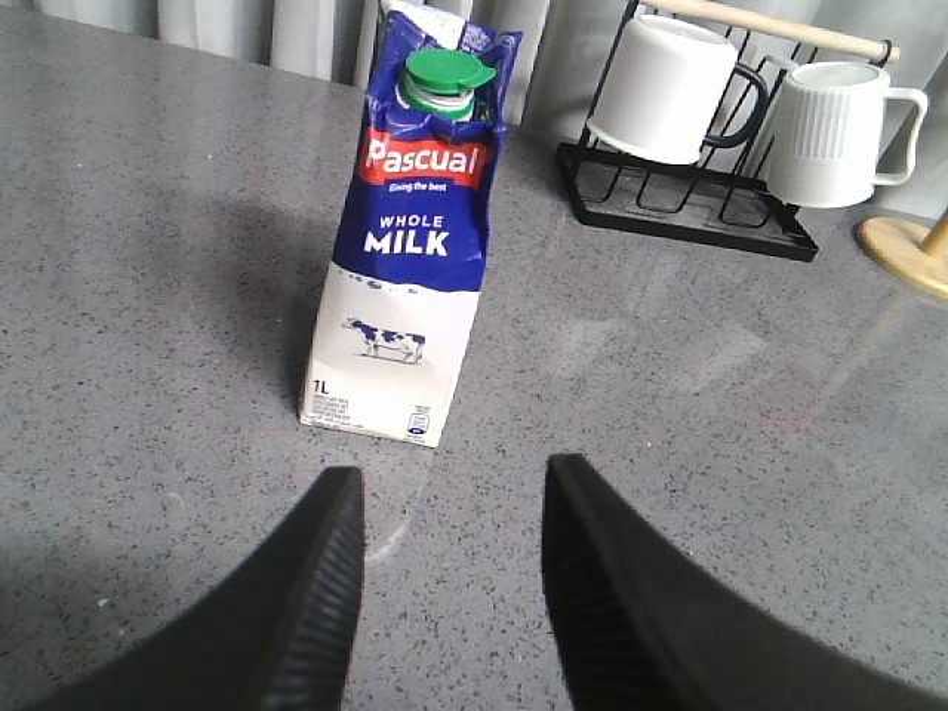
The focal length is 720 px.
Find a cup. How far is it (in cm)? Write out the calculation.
Pixel: (831, 104)
Opposite edges: (839, 206), (855, 63)
Size in the image = √((855 - 839)² + (206 - 63)²) = 144 px
Physical size ≈ 11.3 cm
Distance from the camera = focal length × physical size / size in the image = 720 × 11.3 / 144 = 56.5 cm
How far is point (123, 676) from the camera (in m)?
0.063
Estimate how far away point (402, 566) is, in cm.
32.8
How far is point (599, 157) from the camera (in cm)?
72.4
